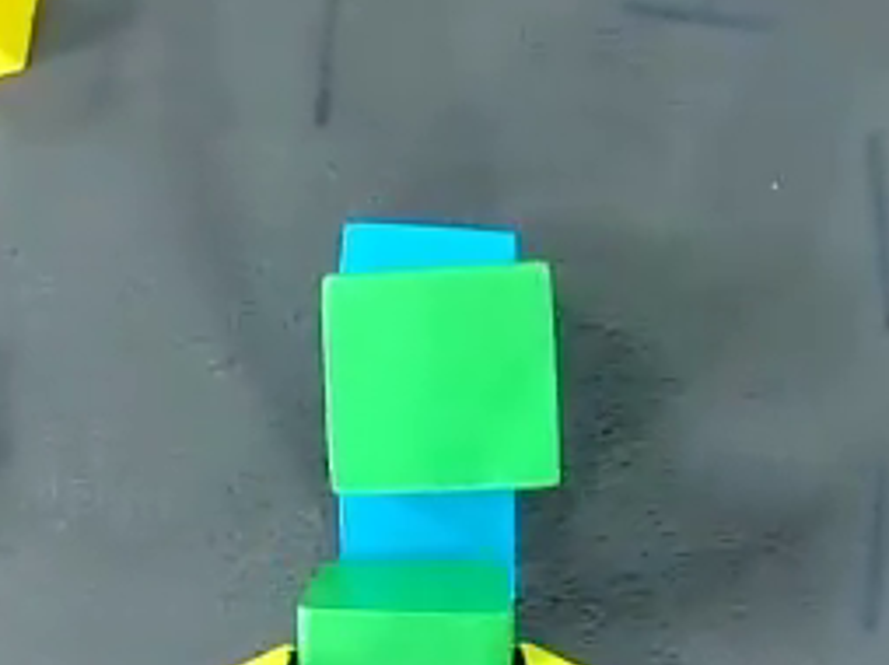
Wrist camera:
(1) What's the depth to the green cube at [435, 351]? I need it in m.
Solution: ~0.094 m
(2) How wide is the green cube at [435, 351] from the gripper's point of view? I need it in m.
Solution: ~0.029 m
